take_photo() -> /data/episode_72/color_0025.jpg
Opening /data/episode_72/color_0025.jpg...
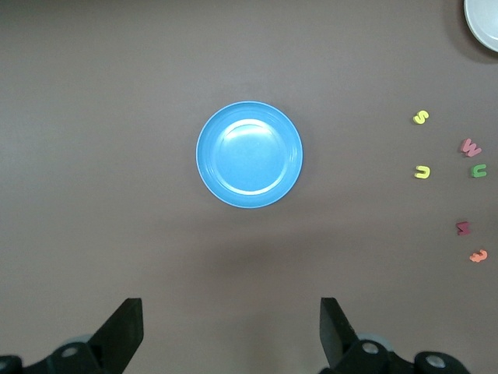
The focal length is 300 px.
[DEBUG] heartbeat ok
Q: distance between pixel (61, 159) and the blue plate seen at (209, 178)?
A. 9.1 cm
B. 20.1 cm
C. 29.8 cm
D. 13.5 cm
C.
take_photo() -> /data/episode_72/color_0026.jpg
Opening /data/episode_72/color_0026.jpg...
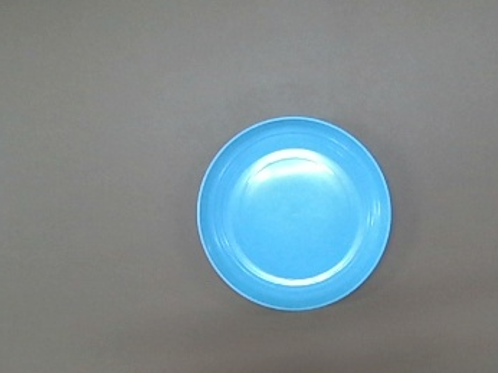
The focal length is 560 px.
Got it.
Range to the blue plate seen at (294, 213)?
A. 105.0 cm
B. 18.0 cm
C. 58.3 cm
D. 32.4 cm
C.
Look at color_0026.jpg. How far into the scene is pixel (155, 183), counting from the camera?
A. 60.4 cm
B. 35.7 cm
A.
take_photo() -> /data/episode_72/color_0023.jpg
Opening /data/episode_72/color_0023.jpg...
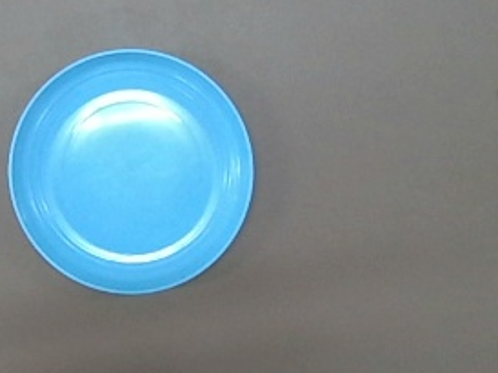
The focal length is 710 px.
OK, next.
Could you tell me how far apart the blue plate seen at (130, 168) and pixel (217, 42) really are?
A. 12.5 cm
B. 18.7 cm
A.
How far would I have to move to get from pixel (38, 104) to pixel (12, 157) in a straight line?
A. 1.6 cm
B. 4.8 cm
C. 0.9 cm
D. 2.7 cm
B.
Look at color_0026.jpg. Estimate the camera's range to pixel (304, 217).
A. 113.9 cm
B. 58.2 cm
B.
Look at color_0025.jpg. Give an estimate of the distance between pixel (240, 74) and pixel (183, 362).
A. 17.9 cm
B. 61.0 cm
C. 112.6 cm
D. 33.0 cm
B.
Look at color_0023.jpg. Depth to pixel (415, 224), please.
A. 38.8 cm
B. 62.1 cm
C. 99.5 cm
B.
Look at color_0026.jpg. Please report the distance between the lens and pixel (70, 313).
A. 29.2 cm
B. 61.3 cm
B.
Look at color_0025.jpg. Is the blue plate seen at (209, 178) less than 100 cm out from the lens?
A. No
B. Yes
B.
